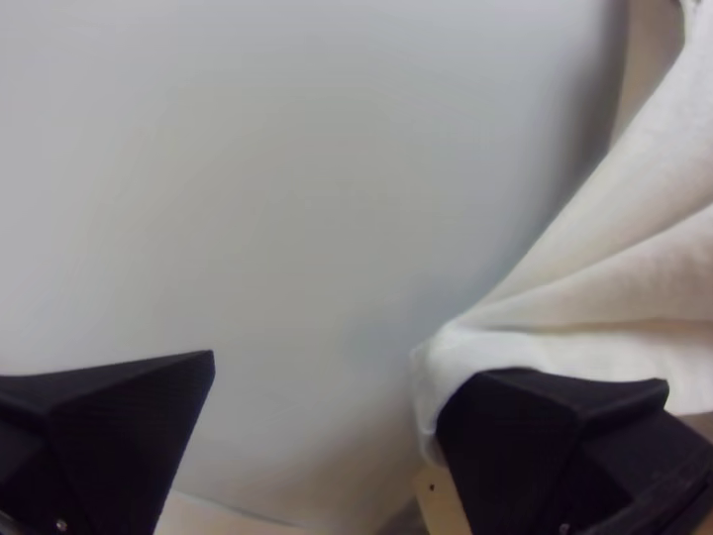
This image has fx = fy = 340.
* **the spot at pixel (116, 264) distance to camera:** 309 mm
* **range to the spot at pixel (205, 91):** 272 mm
* **the spot at pixel (115, 11) / the spot at pixel (363, 162) distance:** 330 mm
* **the spot at pixel (32, 240) z distance from camera:** 282 mm
* **range to the spot at pixel (344, 22):** 271 mm
* **distance from the spot at pixel (205, 91) to the spot at pixel (116, 264):** 210 mm
* **the spot at pixel (32, 240) ↔ the spot at pixel (344, 22) distance:** 445 mm
